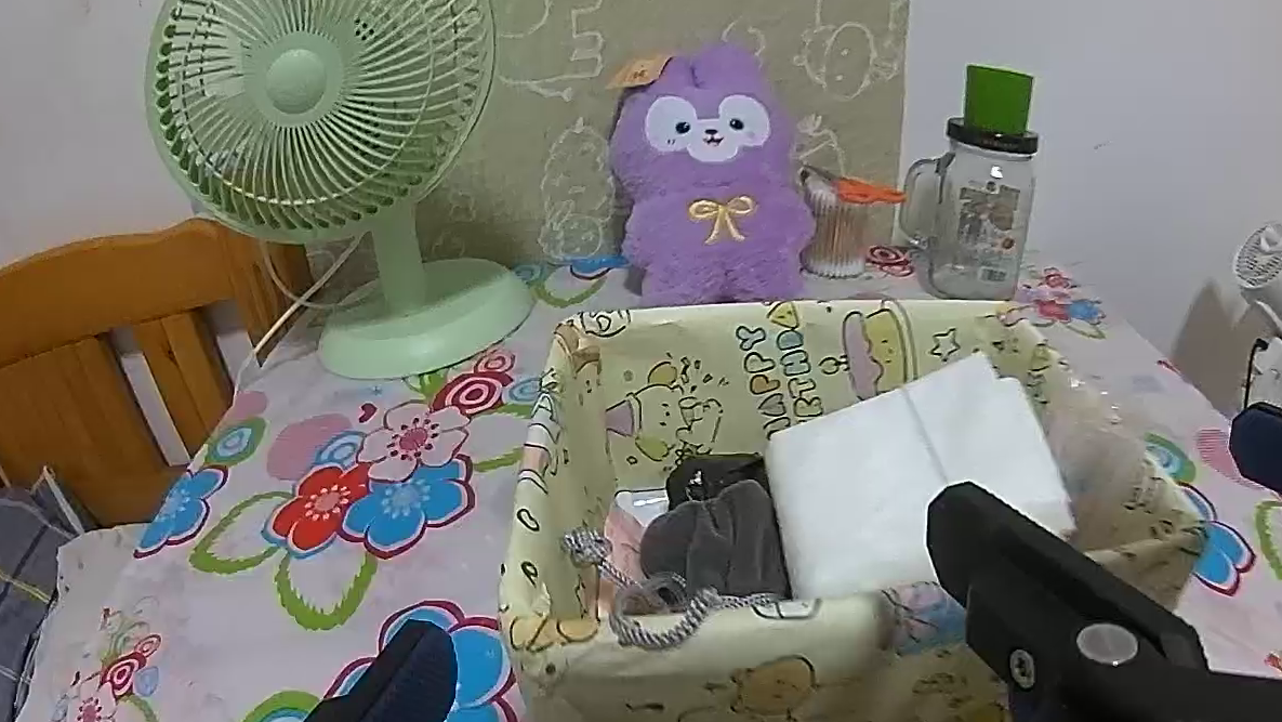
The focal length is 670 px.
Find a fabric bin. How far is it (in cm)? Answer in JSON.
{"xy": [796, 690], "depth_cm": 15.1}
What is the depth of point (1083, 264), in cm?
64.6
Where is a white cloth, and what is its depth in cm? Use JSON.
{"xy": [857, 480], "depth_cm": 20.4}
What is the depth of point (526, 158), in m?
0.52
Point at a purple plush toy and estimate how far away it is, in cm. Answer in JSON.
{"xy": [700, 152], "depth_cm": 43.8}
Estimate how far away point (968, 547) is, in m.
0.10
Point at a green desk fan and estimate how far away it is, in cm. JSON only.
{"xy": [321, 49], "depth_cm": 25.0}
